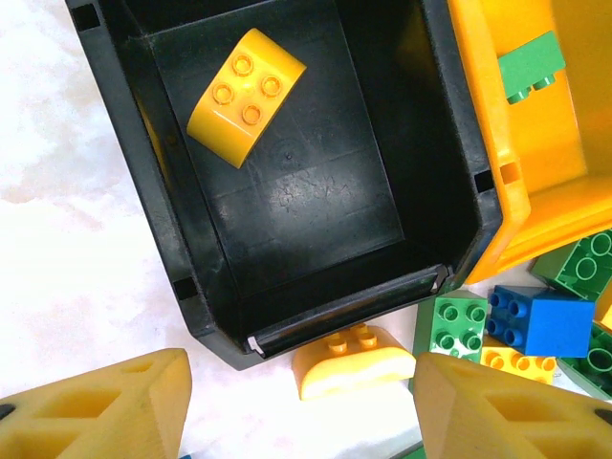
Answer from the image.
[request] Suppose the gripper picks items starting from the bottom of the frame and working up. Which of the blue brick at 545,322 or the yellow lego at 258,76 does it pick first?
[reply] the blue brick
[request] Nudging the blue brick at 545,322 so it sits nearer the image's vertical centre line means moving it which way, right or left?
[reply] left
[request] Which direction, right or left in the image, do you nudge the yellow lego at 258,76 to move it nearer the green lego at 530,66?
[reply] right
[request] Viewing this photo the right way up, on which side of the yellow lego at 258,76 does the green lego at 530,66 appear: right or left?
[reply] right
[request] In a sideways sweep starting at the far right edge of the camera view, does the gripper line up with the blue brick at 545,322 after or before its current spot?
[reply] before
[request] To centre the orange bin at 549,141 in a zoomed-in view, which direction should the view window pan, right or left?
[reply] right
